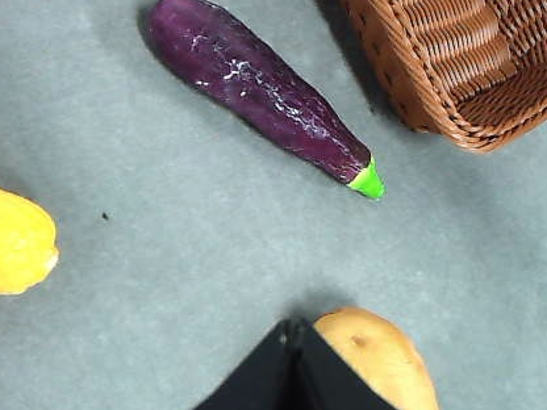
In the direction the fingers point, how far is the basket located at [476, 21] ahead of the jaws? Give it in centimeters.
36.8
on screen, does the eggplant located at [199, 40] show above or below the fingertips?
Above.
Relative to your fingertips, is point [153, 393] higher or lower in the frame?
Lower.
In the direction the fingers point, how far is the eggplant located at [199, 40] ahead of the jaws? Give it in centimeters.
20.9
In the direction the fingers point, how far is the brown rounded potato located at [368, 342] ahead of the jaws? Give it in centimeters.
14.1
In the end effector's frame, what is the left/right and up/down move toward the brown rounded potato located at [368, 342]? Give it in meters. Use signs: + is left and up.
-0.038, -0.089
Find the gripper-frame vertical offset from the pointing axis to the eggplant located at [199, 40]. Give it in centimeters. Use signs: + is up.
5.0
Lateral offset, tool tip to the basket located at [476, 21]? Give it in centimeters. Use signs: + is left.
-14.1
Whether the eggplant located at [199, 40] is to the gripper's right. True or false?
False.
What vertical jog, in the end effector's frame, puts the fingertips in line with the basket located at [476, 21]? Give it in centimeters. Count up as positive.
5.3
